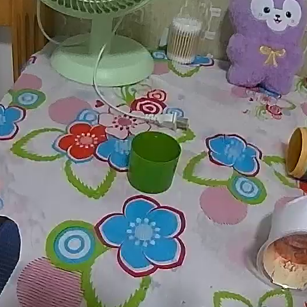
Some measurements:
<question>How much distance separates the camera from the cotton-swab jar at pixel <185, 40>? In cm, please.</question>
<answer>approx. 61 centimetres</answer>
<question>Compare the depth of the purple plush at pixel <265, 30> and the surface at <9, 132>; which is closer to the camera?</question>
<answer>the surface at <9, 132></answer>
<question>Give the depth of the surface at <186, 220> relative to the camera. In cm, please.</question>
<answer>approx. 36 centimetres</answer>
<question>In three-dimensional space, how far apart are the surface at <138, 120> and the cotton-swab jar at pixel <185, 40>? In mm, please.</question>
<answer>approx. 216 millimetres</answer>
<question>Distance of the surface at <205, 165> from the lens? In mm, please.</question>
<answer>approx. 429 millimetres</answer>
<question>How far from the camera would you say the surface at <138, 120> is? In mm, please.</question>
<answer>approx. 484 millimetres</answer>
